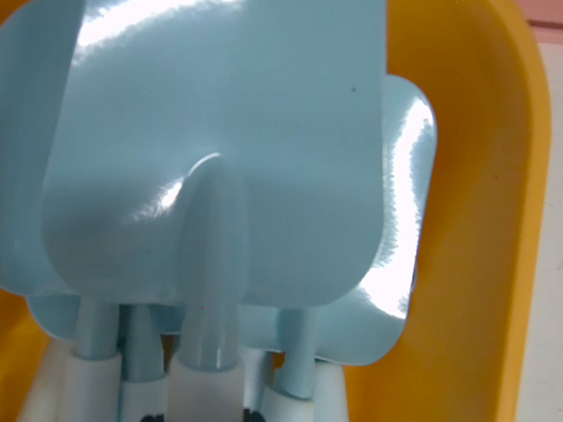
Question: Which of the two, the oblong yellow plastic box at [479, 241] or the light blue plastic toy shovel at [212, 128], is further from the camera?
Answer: The farther one is the oblong yellow plastic box.

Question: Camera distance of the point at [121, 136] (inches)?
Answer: Roughly 3.2 inches from the viewpoint.

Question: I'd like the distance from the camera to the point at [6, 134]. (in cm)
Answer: Looks like 8.3 centimeters.

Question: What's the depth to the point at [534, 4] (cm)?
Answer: Maybe 18.7 centimeters.

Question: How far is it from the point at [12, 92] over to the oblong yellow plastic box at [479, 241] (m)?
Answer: Somewhere around 0.135 meters.

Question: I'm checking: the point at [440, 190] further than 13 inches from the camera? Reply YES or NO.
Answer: NO

